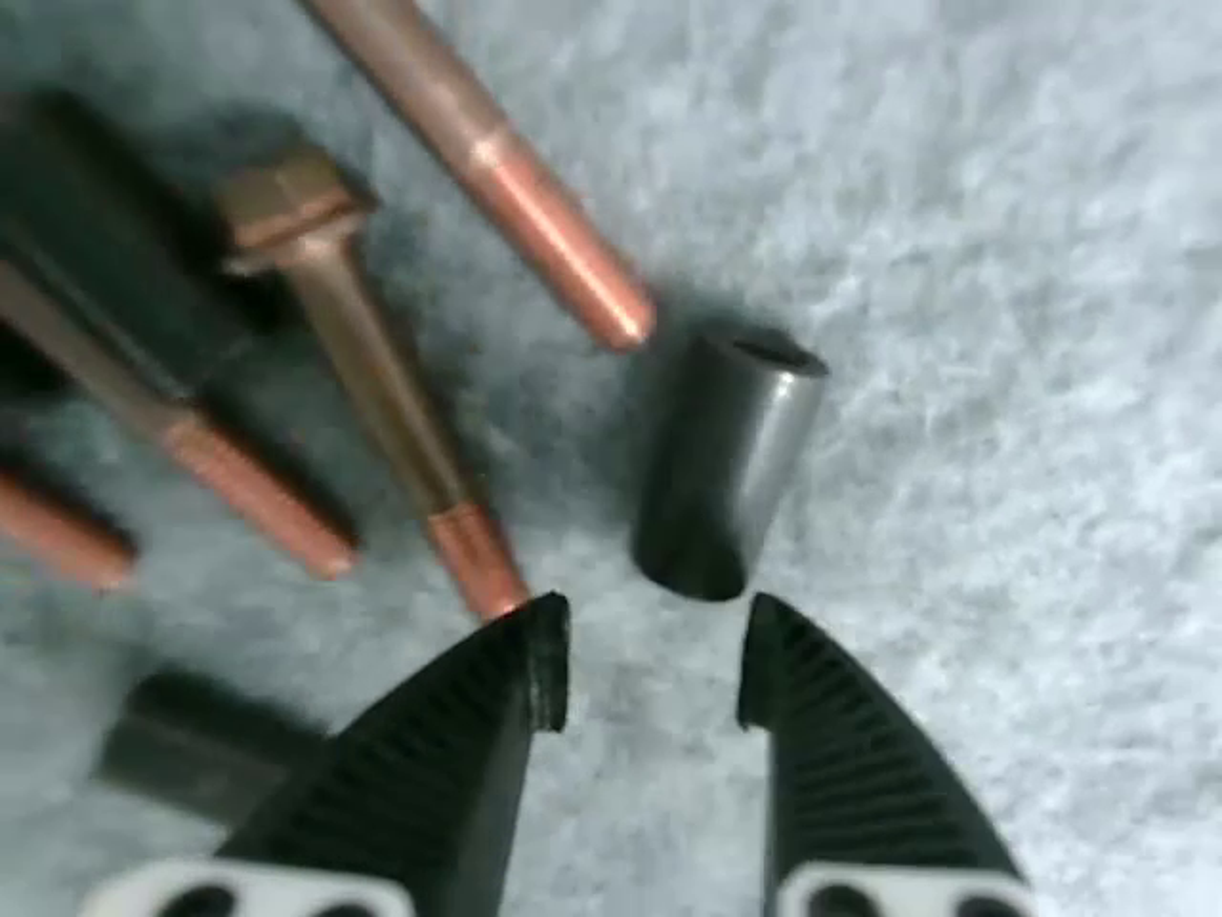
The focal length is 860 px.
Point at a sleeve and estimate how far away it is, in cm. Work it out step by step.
Pixel: (724, 465)
Opposite edges: (663, 587), (775, 332)
Apparent size = √((775 - 663)² + (587 - 332)²) = 279 px
Actual size ≈ 3.7 cm
Depth = focal length × actual size / apparent size = 860 × 3.7 / 279 = 11.4 cm
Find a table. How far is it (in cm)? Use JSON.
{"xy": [1014, 289], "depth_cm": 10.9}
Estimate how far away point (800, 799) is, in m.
0.089
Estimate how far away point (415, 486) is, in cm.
11.3
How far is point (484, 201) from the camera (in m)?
0.100
